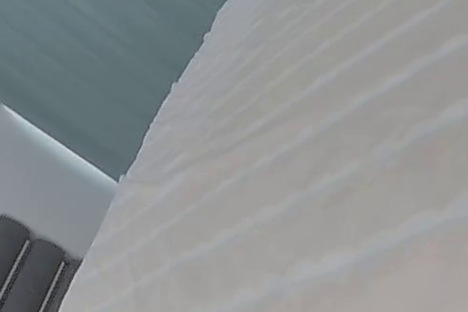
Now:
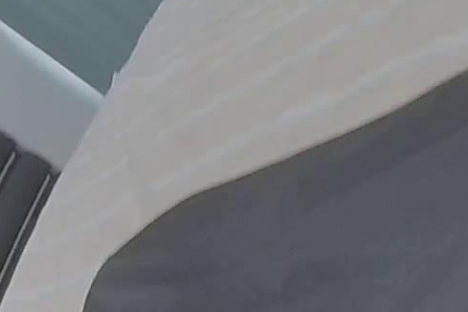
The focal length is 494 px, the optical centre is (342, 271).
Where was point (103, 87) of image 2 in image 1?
[115, 177]
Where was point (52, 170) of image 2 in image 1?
[66, 258]
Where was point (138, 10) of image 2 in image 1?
[145, 95]
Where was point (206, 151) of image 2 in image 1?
[214, 300]
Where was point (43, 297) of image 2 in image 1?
out of view
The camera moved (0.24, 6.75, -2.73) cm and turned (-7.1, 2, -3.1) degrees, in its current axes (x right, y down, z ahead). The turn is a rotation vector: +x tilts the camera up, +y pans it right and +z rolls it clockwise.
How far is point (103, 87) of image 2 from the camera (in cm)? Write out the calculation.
In image 1: (115, 177)
Lens distortion: too large to triangulate
Estimated depth ~ 216.0 cm
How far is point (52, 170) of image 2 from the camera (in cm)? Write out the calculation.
In image 1: (66, 258)
Lens distortion: too large to triangulate
Estimated depth ~ 198.6 cm
